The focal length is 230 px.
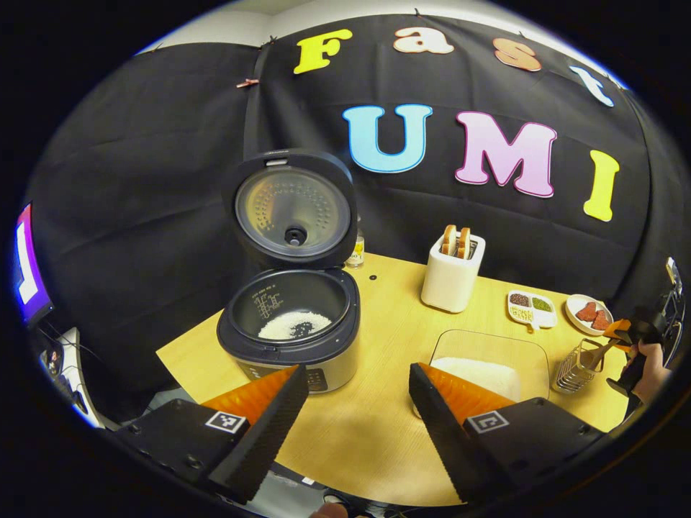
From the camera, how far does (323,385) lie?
0.964ft

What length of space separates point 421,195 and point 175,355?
92.0cm

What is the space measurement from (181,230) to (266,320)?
2.172 feet

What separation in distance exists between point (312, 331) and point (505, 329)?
18.25 inches

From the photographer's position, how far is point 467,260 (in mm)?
472

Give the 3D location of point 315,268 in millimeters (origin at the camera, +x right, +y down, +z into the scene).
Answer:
(-60, 22, 456)

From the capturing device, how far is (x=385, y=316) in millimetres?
540

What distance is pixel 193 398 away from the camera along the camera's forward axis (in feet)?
0.948

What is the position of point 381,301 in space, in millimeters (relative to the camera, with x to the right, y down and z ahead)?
(96, 130, 599)

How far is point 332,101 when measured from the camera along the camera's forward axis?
2.404 ft

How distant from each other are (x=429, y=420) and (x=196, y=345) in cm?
55.3

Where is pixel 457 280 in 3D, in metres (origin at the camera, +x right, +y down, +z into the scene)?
(0.257, 0.055, 0.484)

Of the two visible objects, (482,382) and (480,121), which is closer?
(482,382)

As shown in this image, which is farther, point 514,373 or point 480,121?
point 480,121

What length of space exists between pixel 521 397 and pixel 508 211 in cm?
64.3

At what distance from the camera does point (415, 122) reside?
641mm

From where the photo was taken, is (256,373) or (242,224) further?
(242,224)

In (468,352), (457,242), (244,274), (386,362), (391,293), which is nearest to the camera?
(468,352)

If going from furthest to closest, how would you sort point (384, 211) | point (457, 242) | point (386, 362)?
point (384, 211)
point (457, 242)
point (386, 362)

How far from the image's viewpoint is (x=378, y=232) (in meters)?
0.871

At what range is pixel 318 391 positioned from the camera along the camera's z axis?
0.298m

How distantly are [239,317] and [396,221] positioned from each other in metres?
0.656

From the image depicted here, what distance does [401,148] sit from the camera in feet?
2.326
